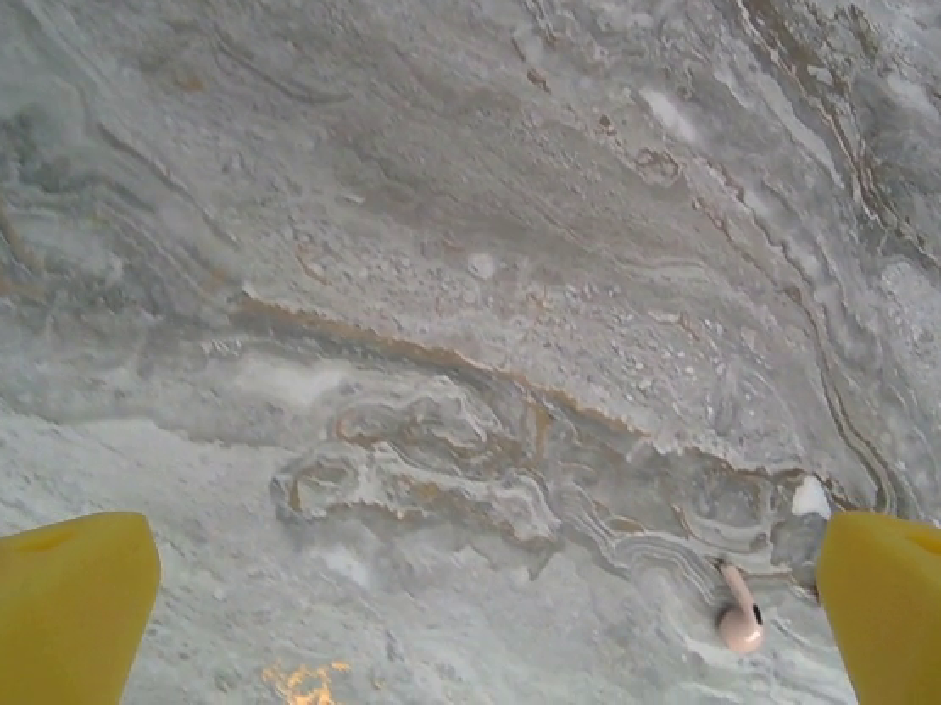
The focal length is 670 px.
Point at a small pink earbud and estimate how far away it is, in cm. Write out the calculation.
Location: (740, 617)
Edges: (740, 571), (740, 653)
Size in pixels = 653 - 571 = 82 px
Real size: about 3.2 cm
Distance from the camera = focal length * real size / size in pixels = 670 * 3.2 / 82 = 26.1 cm
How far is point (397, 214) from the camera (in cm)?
24.5
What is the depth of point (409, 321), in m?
0.241
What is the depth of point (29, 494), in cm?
19.5
